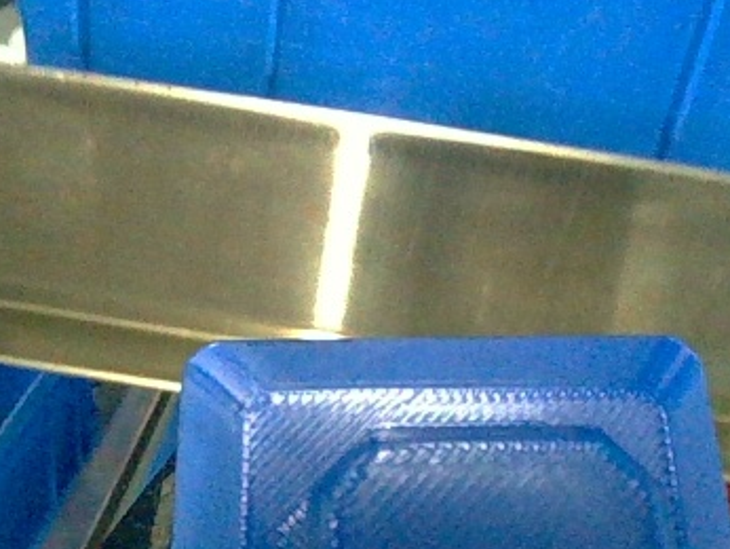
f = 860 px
The depth at the spot at pixel (296, 450) is 2.6 in.
Comparing the spot at pixel (391, 442) with the spot at pixel (258, 264), the object at greater depth is the spot at pixel (258, 264).
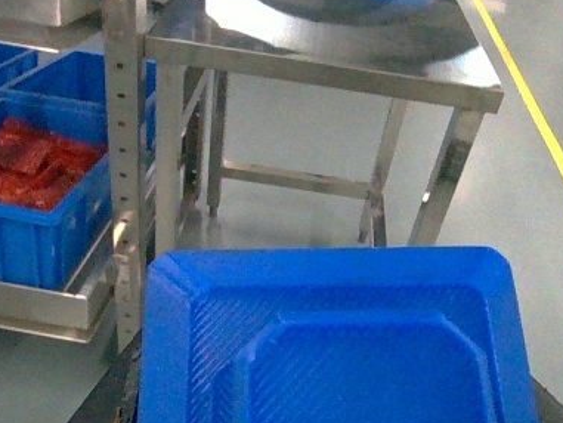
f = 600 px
The depth at the spot at pixel (460, 24) is 44.9 in.
Comparing the spot at pixel (74, 6) with the spot at pixel (138, 240), the object at greater depth is the spot at pixel (138, 240).
